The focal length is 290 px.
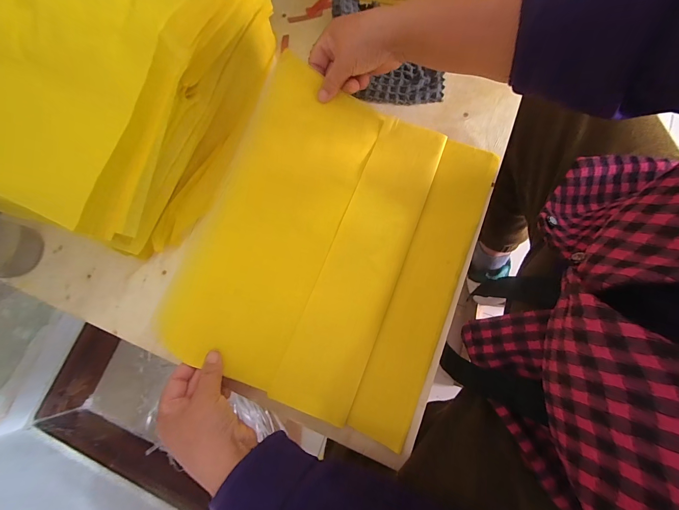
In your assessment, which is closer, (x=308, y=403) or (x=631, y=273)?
(x=631, y=273)

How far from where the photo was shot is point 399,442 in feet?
0.979

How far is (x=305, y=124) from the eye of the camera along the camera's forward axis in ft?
1.141

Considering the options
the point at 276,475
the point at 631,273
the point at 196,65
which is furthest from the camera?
the point at 196,65

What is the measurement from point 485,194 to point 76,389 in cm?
99.2

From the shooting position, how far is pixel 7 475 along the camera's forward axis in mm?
519

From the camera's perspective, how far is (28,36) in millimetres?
278

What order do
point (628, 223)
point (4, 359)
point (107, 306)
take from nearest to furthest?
point (628, 223), point (107, 306), point (4, 359)

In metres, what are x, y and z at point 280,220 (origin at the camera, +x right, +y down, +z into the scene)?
(-0.072, -0.042, 0.349)

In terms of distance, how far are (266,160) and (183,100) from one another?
4.11 inches

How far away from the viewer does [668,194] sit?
195 millimetres

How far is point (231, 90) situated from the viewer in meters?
0.378

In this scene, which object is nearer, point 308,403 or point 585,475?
point 585,475

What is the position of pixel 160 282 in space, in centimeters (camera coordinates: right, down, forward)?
(-23.1, 3.6, 36.9)

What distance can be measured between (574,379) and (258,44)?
0.498m

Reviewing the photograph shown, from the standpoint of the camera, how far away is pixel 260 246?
1.136 ft

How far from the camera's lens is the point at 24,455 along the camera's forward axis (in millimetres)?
562

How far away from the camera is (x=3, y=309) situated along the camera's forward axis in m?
0.527

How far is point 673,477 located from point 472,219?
25.1 cm

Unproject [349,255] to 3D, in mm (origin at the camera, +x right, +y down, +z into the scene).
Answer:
(12, 1, 339)

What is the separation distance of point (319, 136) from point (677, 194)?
314 mm

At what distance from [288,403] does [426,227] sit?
25.1 centimetres

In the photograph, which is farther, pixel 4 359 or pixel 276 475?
pixel 4 359
